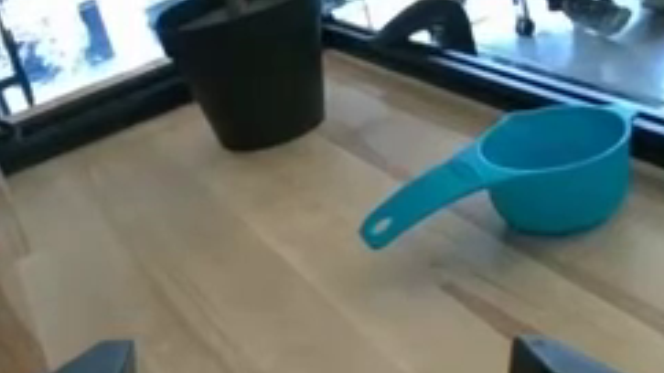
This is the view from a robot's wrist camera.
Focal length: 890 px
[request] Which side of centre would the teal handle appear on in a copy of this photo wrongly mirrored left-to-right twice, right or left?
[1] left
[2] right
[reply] [2] right
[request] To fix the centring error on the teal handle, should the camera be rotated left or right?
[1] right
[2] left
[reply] [1] right
